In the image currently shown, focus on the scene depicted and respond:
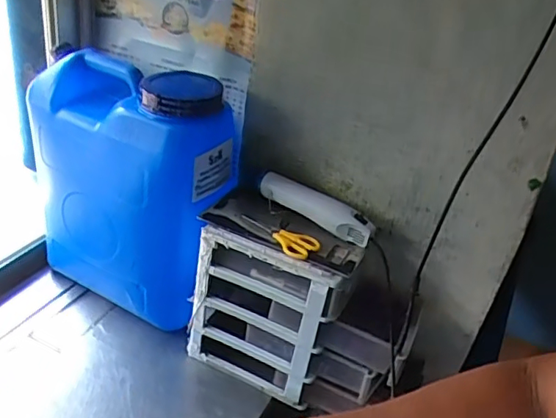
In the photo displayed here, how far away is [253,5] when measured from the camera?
2.765ft

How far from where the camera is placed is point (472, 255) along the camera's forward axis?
824 millimetres

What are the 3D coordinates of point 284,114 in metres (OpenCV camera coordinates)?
(0.010, -0.147, 0.847)

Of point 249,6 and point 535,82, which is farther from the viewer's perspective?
point 249,6

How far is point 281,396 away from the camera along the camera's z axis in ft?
2.910

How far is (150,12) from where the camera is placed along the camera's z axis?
3.095 ft

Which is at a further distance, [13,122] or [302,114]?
[13,122]

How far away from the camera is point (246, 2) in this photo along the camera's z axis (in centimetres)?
85.6

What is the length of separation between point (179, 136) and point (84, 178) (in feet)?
0.683

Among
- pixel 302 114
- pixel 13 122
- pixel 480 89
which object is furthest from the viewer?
pixel 13 122

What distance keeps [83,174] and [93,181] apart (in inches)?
0.99

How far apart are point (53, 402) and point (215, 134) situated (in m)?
0.486

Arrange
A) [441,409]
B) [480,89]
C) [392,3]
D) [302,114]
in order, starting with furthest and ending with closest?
[302,114], [480,89], [392,3], [441,409]

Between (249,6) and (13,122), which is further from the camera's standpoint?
(13,122)

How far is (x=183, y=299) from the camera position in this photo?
939mm

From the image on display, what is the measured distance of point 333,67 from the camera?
2.409ft

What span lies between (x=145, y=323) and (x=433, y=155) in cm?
58.3

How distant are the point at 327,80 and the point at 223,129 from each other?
0.184 meters

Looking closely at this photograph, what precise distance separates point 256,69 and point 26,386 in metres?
0.619

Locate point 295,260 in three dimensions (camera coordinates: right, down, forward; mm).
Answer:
(25, 73, 774)

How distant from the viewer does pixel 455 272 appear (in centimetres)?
83.9

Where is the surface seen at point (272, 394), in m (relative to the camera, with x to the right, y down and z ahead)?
(-0.008, 0.302, 0.891)

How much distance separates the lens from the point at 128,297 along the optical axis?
97.0 centimetres
